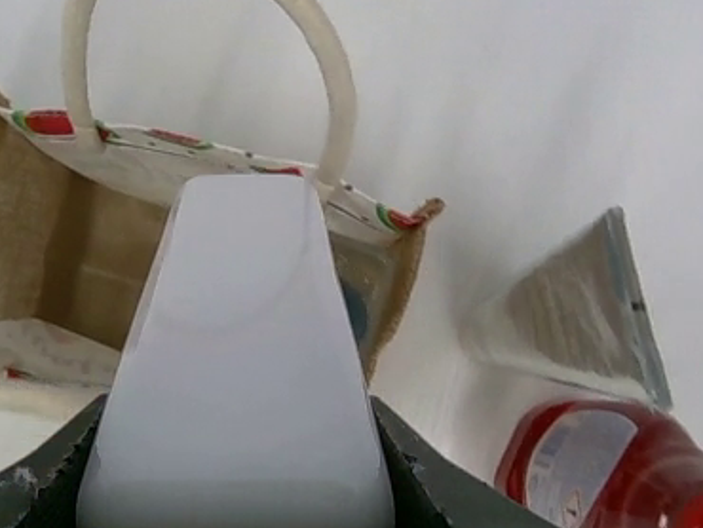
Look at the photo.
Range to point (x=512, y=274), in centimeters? Roughly 48.3 centimeters.
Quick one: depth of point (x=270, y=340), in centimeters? Close to 13.3 centimeters.
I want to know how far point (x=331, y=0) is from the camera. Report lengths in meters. Looks like 0.496 meters.
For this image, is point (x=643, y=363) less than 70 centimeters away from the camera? Yes
